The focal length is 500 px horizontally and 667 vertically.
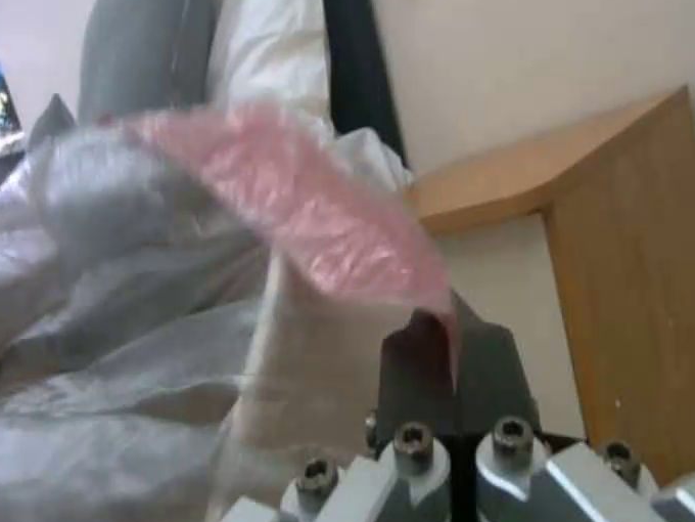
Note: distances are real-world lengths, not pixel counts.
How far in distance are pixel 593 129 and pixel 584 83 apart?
15.2 centimetres

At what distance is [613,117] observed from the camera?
54.3cm

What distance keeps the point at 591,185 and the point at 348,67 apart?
1.935ft

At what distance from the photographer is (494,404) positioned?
0.331ft

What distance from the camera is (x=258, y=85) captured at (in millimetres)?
828

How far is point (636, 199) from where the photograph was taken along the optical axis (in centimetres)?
43.2

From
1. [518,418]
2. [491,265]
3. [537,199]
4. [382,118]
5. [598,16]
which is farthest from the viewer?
[382,118]

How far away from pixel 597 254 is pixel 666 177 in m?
0.17

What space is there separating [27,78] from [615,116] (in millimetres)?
3341

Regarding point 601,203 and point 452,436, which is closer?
point 452,436

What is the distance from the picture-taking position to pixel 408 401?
10.5cm

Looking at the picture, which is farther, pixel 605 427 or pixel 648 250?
pixel 648 250

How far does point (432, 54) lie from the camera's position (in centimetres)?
82.1

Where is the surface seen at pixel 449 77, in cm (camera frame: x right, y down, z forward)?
(16.9, -22.7, 80.8)

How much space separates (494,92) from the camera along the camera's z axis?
2.457 ft

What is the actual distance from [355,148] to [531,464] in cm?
79.8

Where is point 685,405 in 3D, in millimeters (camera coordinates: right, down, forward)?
(348, 112, 472)

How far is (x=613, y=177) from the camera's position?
40.8cm

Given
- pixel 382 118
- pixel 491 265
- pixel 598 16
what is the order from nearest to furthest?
pixel 491 265
pixel 598 16
pixel 382 118

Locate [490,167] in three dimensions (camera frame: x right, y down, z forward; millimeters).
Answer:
(171, -84, 580)

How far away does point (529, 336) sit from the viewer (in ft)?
1.32

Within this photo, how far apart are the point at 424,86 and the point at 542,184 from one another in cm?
53.8

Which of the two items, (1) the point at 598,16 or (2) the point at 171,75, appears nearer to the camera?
(1) the point at 598,16
